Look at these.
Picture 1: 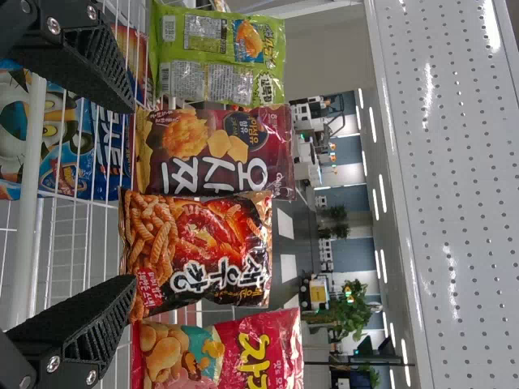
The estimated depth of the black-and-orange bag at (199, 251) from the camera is 40 cm.
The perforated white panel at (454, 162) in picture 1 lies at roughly 43 cm from the camera.
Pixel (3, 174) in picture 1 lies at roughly 45 cm from the camera.
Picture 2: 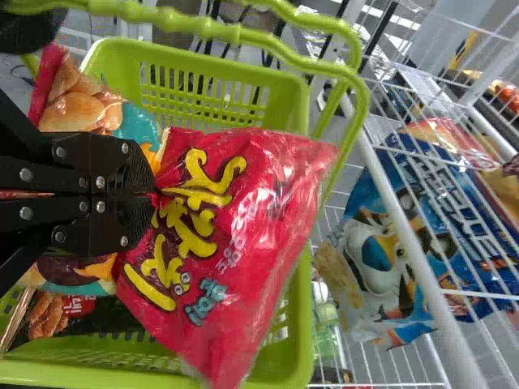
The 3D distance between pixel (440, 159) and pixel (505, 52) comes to 15 cm.
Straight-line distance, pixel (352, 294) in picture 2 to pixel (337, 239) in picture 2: 9 cm.
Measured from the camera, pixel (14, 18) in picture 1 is 8 cm away.
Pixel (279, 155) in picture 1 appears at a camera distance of 49 cm.
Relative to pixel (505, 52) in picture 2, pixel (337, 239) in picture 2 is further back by 12 cm.
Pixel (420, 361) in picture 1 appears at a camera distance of 39 cm.
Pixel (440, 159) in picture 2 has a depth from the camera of 42 cm.
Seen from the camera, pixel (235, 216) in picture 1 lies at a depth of 43 cm.
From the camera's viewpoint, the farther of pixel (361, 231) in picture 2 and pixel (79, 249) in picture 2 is pixel (361, 231) in picture 2.
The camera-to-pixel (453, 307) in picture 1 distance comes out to 40 cm.
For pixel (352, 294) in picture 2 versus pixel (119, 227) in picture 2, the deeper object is pixel (352, 294) in picture 2.
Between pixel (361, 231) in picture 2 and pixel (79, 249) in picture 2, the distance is 42 cm.
